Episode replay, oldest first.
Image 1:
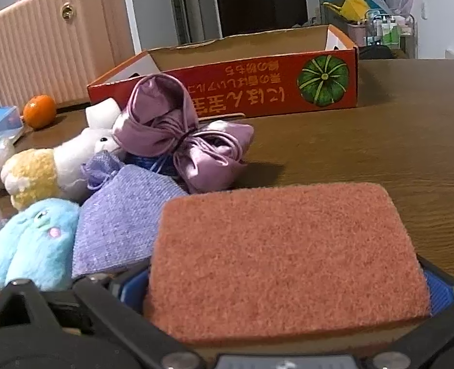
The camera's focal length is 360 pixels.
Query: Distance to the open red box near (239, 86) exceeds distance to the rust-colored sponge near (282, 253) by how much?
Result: About 27.3 cm.
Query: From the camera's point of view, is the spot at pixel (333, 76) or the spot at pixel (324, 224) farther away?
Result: The spot at pixel (333, 76).
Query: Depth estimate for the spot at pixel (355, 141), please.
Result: About 31.6 cm.
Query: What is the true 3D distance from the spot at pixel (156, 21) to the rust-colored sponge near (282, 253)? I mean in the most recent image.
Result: About 326.0 cm.
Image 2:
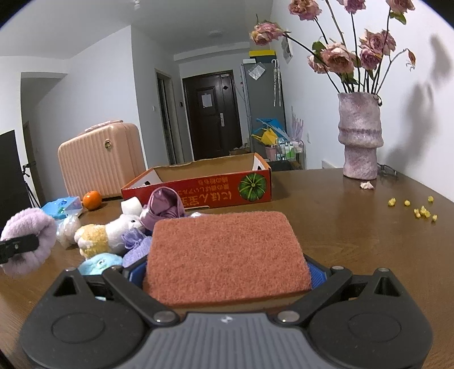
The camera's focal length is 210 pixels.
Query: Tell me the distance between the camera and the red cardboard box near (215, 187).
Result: About 42.0 cm.
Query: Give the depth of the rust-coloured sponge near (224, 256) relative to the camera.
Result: About 11.4 cm.
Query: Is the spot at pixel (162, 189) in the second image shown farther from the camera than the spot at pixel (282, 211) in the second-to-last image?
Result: Yes.
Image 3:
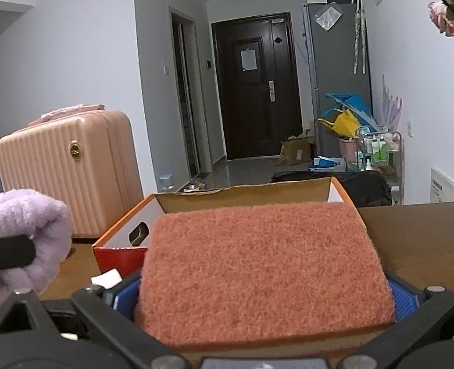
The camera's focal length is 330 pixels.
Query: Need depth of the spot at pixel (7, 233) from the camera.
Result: About 16.4 cm.
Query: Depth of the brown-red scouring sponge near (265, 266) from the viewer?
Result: About 11.3 cm.
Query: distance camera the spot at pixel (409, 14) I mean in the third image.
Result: About 128.6 cm.
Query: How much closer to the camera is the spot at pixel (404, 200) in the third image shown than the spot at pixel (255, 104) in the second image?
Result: 95.3 cm.
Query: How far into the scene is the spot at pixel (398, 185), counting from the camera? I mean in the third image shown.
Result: About 185.4 cm.
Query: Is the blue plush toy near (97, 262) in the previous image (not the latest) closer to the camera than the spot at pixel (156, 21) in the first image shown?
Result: Yes.
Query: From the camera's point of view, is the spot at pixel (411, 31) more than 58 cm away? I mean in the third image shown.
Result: Yes.
